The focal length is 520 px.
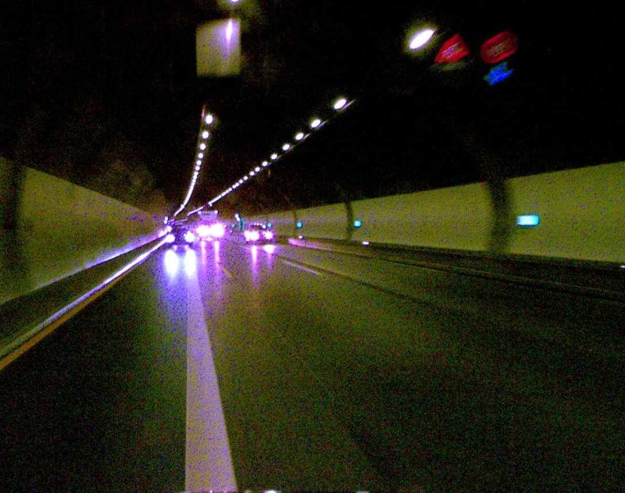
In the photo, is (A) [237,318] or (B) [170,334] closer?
(B) [170,334]

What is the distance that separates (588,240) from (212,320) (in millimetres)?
14688

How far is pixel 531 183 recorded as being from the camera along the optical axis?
72.1 feet

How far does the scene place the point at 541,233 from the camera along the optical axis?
71.3 feet

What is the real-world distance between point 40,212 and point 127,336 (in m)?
6.98

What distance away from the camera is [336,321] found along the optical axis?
882cm

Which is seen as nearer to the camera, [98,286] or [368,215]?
[98,286]

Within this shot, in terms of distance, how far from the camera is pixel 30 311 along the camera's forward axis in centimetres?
914

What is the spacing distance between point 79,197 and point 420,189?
1937 centimetres

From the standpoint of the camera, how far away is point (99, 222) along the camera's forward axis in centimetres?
2160

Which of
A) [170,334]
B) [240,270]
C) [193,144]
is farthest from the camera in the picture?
[193,144]

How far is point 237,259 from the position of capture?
2321cm

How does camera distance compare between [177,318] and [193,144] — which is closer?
[177,318]

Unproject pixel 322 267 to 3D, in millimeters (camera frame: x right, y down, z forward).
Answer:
(69, 703, 18421)

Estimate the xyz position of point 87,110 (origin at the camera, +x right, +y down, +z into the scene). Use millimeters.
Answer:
(-6161, -3711, 13143)

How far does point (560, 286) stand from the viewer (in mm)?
11931

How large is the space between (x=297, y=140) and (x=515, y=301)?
2935 cm

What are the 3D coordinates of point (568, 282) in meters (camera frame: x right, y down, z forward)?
(4.73, 0.68, 11.81)

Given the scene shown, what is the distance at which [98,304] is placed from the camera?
421 inches

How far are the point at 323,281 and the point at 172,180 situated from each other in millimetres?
39683

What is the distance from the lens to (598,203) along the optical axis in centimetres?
1910

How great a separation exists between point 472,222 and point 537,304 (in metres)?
16.0

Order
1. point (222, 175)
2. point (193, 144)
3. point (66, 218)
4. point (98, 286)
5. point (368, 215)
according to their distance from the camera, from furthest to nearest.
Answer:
point (222, 175) > point (368, 215) > point (193, 144) > point (66, 218) > point (98, 286)
